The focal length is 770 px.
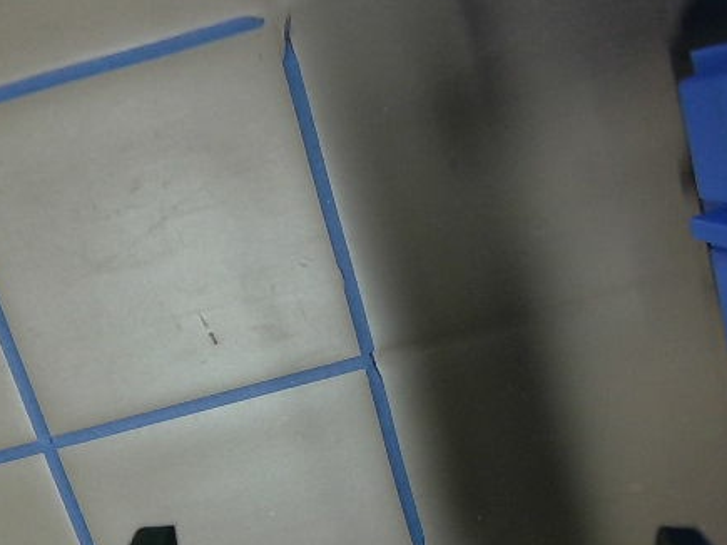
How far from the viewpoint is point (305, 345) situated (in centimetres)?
53.5

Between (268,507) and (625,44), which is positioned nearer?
(625,44)

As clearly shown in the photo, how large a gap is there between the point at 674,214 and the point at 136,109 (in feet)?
1.185

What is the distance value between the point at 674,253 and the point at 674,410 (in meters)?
0.114

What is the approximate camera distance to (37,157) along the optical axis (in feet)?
1.644

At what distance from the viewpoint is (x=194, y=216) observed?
20.21 inches

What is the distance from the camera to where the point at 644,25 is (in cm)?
49.8

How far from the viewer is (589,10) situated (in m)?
0.495

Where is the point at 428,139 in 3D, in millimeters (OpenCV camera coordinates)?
(42, -86, 508)

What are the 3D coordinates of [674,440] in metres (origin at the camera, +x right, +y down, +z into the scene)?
(0.223, 0.121, 0.561)

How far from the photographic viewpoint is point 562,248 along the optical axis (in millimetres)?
527

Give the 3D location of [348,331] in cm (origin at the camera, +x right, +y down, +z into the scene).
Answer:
(-1.1, 4.1, 53.5)

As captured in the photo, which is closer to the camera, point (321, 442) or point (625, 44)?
point (625, 44)

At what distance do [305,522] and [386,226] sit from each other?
0.748 feet

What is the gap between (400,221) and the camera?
51.9cm

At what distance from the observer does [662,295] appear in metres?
0.537

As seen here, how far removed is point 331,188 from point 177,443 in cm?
21.4

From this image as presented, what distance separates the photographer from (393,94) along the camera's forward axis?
1.645 ft

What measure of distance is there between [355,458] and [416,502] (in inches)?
2.26

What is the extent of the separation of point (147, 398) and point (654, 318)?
1.173 feet
